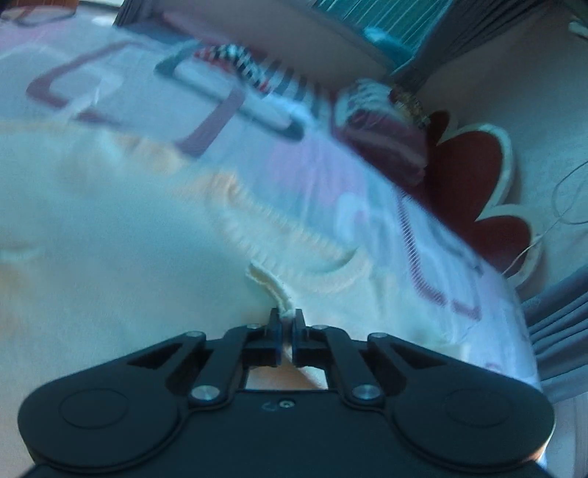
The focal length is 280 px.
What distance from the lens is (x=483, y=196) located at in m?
1.067

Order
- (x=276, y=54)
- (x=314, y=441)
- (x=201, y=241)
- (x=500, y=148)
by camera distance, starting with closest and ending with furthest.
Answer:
(x=314, y=441)
(x=201, y=241)
(x=500, y=148)
(x=276, y=54)

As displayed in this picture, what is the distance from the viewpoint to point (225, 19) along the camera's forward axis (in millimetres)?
1287

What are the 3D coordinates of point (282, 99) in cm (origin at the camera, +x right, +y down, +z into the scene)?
(-2.5, -66.4, 107.8)

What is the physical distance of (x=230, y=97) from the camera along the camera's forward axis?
348 millimetres

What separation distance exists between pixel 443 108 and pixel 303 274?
1.997 meters

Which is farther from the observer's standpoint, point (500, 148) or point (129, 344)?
point (500, 148)

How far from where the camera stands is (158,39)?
919mm

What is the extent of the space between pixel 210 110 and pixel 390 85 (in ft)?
5.327

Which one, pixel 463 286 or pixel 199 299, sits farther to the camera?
pixel 463 286

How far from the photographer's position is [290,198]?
297 millimetres

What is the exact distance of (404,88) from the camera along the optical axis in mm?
1533

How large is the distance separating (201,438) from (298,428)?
0.021m

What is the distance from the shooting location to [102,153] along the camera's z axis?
189mm

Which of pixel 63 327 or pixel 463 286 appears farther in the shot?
pixel 463 286

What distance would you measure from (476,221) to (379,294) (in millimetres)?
1123

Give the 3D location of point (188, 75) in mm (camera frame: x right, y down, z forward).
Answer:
(-147, -256, 324)

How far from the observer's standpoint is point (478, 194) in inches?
43.01

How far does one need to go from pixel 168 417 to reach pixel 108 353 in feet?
0.356

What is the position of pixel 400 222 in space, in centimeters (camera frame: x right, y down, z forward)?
(18.5, -4.6, 42.6)

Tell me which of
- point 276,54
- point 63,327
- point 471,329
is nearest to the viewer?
point 63,327

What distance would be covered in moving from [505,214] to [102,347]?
4.407ft

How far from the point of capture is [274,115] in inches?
15.17
